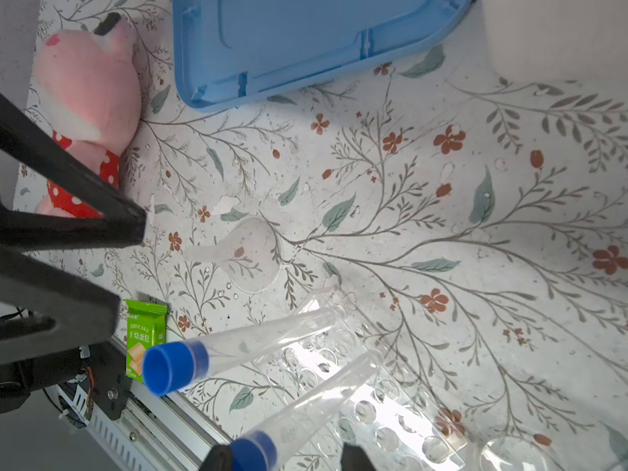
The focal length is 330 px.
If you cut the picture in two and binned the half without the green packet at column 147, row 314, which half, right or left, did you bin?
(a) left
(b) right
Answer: (b) right
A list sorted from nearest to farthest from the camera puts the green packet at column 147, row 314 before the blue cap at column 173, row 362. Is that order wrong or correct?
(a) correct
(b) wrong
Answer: (b) wrong
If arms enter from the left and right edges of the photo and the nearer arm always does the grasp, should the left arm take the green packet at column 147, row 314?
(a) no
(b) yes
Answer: (b) yes
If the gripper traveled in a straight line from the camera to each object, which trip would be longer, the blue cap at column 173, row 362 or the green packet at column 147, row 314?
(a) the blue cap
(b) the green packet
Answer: (b) the green packet
